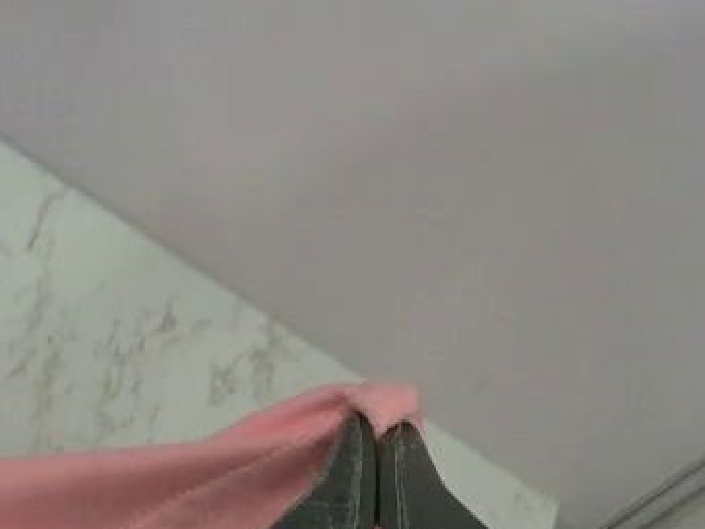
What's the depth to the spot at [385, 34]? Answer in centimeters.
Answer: Roughly 65.1 centimeters
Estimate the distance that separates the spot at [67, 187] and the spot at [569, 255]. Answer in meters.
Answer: Roughly 0.514 meters
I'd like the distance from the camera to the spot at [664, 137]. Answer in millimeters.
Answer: Roughly 608 millimeters
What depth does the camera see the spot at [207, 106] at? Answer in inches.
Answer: Roughly 29.5 inches
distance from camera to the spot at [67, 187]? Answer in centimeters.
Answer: Roughly 85.6 centimeters
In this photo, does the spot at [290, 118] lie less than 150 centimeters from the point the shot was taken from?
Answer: Yes
